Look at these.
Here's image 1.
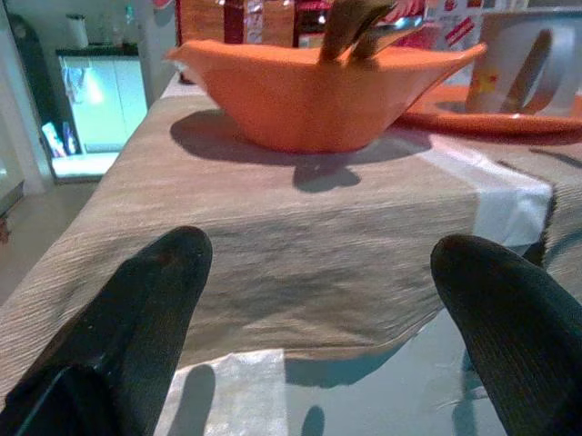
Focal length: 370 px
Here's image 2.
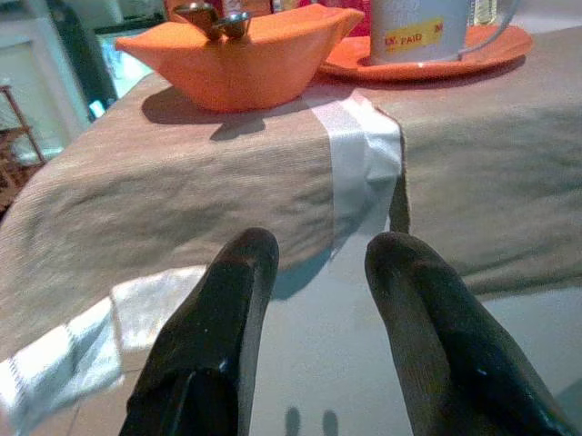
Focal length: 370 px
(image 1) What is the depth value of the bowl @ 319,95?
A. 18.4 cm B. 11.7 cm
A. 18.4 cm
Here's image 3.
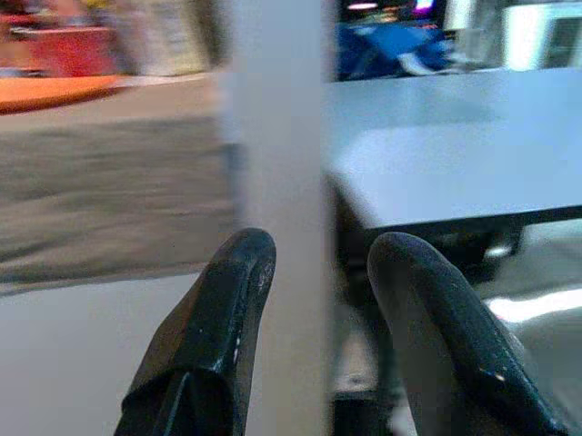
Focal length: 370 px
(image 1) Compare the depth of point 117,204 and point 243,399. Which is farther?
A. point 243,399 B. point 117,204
A. point 243,399
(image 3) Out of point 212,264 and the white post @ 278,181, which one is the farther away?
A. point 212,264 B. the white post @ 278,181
B. the white post @ 278,181
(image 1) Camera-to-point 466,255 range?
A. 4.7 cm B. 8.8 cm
B. 8.8 cm
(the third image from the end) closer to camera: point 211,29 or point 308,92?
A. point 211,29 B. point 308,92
B. point 308,92
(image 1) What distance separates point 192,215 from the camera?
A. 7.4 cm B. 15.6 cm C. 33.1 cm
B. 15.6 cm
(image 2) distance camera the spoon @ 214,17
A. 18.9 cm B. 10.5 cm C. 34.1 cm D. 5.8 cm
A. 18.9 cm
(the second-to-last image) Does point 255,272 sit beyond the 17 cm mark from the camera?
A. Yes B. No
B. No
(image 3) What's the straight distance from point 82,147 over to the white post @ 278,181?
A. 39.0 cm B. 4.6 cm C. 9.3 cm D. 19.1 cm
D. 19.1 cm
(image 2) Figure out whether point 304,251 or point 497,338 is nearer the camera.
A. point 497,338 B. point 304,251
A. point 497,338
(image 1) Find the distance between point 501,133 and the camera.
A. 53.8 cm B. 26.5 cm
B. 26.5 cm
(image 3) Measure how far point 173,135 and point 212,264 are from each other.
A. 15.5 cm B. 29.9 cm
B. 29.9 cm
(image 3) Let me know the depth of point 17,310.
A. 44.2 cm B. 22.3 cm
A. 44.2 cm
